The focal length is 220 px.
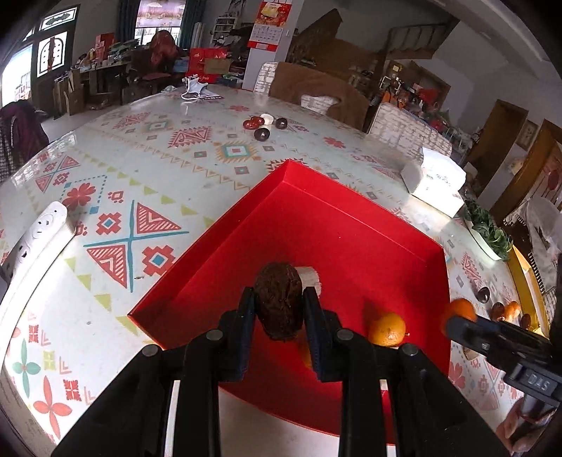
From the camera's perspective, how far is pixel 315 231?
225 millimetres

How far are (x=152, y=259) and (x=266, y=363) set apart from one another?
123 millimetres

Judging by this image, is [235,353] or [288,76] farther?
[288,76]

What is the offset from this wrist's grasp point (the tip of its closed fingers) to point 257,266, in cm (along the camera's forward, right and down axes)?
(4.9, -1.8, -1.0)

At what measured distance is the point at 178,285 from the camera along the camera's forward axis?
141mm

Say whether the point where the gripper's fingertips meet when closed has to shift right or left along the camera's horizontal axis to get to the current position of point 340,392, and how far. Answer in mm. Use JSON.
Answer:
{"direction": "right", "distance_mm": 44}

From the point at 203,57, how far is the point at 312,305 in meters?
2.777

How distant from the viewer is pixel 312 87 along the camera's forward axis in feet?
2.267

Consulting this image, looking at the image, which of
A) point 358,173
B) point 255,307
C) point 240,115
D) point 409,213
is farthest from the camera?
point 240,115

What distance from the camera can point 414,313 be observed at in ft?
0.608

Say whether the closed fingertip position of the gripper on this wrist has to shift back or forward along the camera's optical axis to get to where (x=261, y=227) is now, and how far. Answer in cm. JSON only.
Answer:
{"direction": "forward", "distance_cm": 7.8}

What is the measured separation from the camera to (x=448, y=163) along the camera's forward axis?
12.94 inches

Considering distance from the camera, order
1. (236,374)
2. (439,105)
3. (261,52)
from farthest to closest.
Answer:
(439,105), (261,52), (236,374)

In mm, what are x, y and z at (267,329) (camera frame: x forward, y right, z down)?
(102, -6, 47)

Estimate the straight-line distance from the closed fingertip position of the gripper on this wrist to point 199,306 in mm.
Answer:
62

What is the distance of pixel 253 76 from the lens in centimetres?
195.3

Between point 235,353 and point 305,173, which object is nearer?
point 235,353

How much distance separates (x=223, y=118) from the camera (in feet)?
1.268

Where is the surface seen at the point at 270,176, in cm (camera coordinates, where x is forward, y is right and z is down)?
(22.1, -0.9, -6.4)

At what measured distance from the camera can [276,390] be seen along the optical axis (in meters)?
0.117

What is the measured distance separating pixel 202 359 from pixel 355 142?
0.545 metres

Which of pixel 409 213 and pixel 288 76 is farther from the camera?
pixel 288 76

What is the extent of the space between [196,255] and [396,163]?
20.62 inches

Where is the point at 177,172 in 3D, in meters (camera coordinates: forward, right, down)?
(0.241, -0.128, -0.081)

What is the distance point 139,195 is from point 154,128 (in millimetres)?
202

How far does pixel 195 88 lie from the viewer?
48.3 cm

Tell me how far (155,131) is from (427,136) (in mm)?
963
